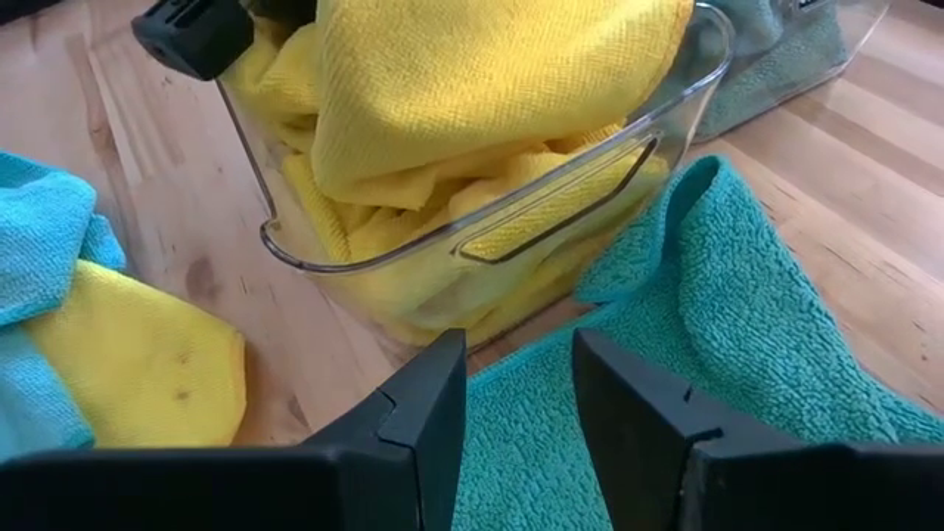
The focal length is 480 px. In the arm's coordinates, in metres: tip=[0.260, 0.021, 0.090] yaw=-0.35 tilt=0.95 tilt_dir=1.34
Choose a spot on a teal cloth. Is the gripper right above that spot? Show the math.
Teal cloth: at (699, 288)
Where the gripper would land: (550, 455)
Offset right in the image ~ 0.066 m
Offset up in the image ~ 0.054 m
Image right, in the arm's axes = (cos(yaw), sin(yaw)) = (cos(-0.35), sin(-0.35)) = (0.939, -0.343)
Image up, in the arm's axes = (-sin(yaw), cos(yaw)) = (0.343, 0.939)
Move = offset right * image right + offset up * image up = 0.066 * (0.939, -0.343) + 0.054 * (0.343, 0.939) = (0.080, 0.028) m
New position = tip + move = (0.260, 0.021) + (0.080, 0.028) = (0.340, 0.049) m
Distance to move = sqrt(0.080**2 + 0.028**2) = 0.085 m
Lined up (within 0.02 m)? 0.085 >= 0.02, so no
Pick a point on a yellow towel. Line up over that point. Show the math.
Yellow towel: at (142, 354)
Where the gripper would land: (550, 455)
Offset right in the image ~ -0.195 m
Offset up in the image ~ 0.050 m
Image right, in the arm's axes = (cos(yaw), sin(yaw)) = (cos(-0.35), sin(-0.35)) = (0.939, -0.343)
Image up, in the arm's axes = (-sin(yaw), cos(yaw)) = (0.343, 0.939)
Move = offset right * image right + offset up * image up = -0.195 * (0.939, -0.343) + 0.050 * (0.343, 0.939) = (-0.166, 0.114) m
New position = tip + move = (0.260, 0.021) + (-0.166, 0.114) = (0.094, 0.135) m
Distance to move = sqrt((-0.166)**2 + 0.114**2) = 0.201 m
Lined up to begin with (within 0.02 m)? 0.201 >= 0.02, so no
